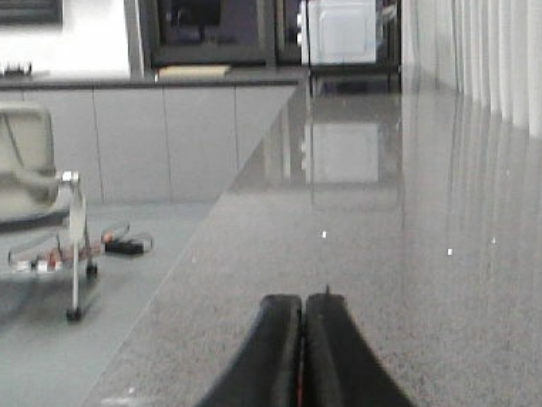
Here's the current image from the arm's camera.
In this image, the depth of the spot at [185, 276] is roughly 829 mm.
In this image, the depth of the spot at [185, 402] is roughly 548 mm.
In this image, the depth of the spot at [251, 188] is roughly 1244 mm.
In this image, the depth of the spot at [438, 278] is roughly 774 mm.
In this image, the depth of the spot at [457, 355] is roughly 597 mm.
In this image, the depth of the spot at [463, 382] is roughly 555 mm.
